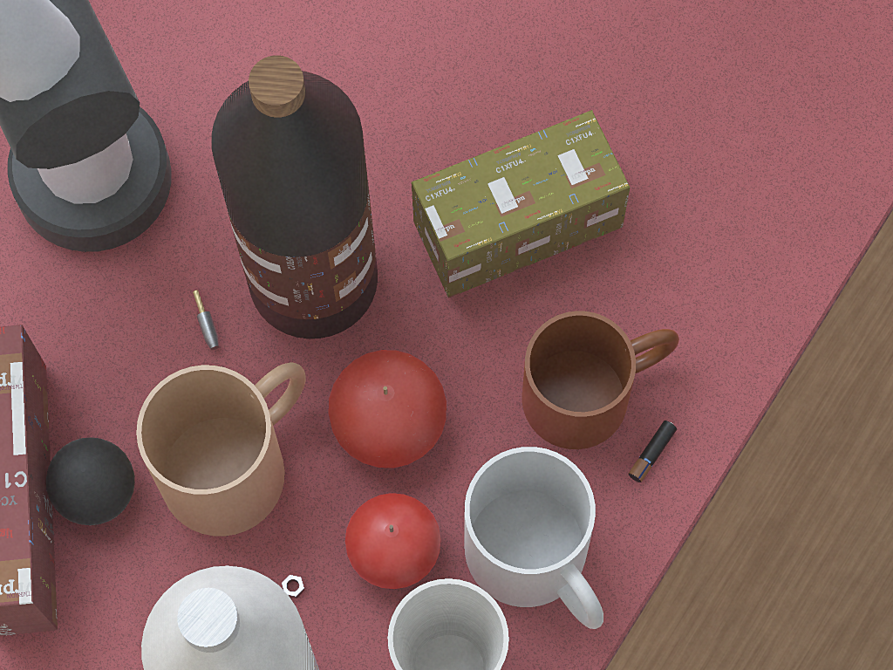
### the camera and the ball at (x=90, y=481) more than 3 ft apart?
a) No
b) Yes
b

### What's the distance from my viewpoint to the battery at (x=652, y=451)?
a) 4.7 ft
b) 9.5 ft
a

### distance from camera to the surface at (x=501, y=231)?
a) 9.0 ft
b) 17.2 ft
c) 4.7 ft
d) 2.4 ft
c

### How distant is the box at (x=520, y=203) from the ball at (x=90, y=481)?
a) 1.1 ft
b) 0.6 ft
a

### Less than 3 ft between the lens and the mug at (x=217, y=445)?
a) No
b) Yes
a

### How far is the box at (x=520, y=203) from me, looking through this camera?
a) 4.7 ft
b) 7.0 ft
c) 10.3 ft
a

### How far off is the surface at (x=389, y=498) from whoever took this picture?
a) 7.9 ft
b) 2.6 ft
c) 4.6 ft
c

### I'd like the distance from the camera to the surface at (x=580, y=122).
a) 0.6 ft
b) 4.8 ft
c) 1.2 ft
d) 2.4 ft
b

